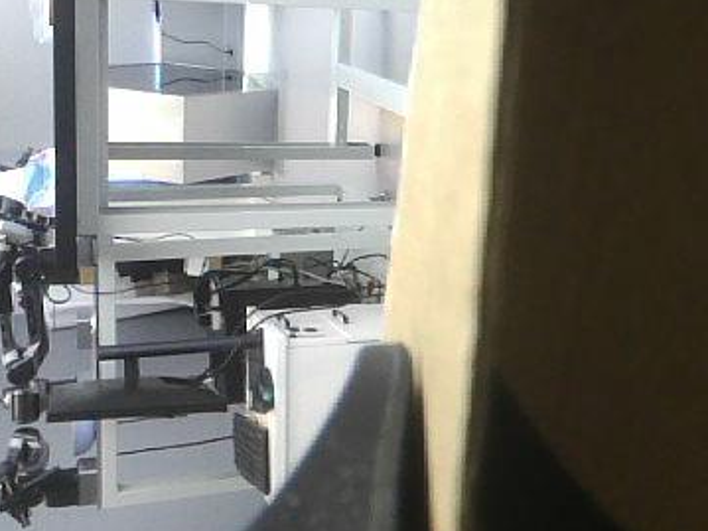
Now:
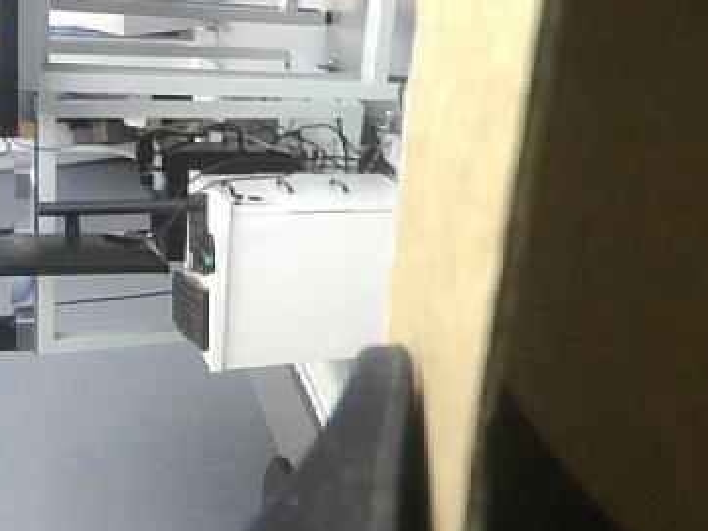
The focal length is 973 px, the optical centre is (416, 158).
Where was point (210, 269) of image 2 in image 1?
[268, 406]
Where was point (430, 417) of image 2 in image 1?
moved
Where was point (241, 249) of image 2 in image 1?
[299, 382]
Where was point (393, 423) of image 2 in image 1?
on the gripper
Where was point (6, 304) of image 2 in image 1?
[70, 457]
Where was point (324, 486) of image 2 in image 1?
on the gripper
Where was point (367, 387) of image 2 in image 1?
on the gripper
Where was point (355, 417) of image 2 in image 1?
on the gripper
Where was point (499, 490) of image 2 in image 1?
on the gripper
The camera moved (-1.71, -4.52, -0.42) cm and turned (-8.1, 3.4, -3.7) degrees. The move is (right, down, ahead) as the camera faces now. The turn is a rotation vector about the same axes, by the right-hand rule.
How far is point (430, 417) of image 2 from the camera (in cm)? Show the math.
Match in image 1: it moved, so can't triangulate
Estimated depth ≈ 10.3 cm
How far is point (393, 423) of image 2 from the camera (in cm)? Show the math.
Match in image 1: it moves with the camera, so can't triangulate
Estimated depth ≈ 9.5 cm
